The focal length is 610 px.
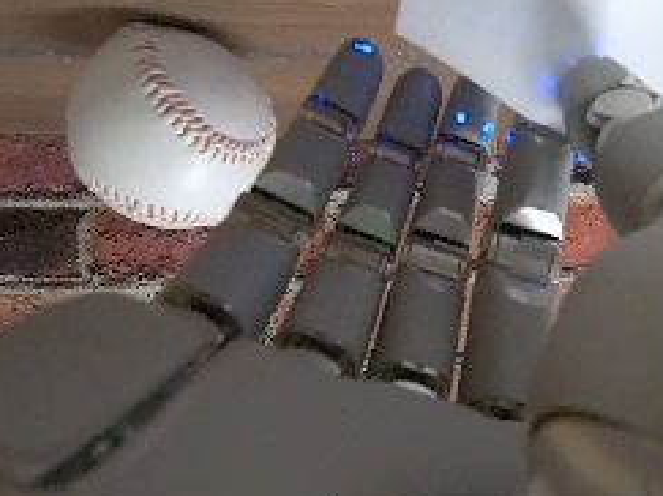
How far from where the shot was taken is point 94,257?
1.940 ft

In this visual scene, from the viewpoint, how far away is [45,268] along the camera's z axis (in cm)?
59.9

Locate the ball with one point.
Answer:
(167,124)

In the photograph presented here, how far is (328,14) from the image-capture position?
227 millimetres

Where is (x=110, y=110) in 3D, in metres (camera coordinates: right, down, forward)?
(-0.068, -0.042, 0.222)

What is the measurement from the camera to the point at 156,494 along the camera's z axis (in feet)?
0.200

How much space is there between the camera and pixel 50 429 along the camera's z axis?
0.213 feet

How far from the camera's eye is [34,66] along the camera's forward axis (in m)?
0.336

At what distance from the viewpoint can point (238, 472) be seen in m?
0.063

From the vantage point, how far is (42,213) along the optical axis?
599mm

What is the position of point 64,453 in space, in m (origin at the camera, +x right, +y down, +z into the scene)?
(-0.023, 0.017, 0.063)
